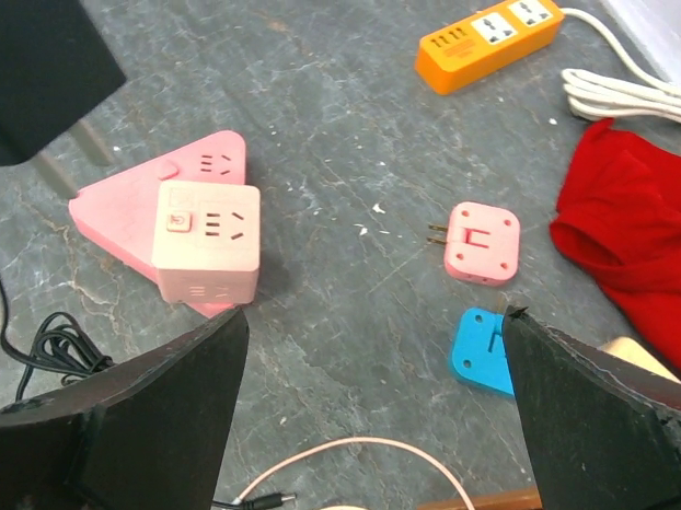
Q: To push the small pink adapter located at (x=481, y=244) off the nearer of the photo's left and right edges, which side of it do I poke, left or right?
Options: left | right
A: left
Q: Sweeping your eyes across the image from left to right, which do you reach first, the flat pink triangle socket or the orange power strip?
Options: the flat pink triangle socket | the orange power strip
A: the flat pink triangle socket
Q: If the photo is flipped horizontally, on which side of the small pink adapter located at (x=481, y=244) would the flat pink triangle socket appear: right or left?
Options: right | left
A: right
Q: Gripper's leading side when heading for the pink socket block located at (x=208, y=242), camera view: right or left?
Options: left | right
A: left
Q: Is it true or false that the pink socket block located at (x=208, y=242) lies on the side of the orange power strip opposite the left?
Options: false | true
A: false
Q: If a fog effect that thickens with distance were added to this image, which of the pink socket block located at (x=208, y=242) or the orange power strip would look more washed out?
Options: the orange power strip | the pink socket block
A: the orange power strip
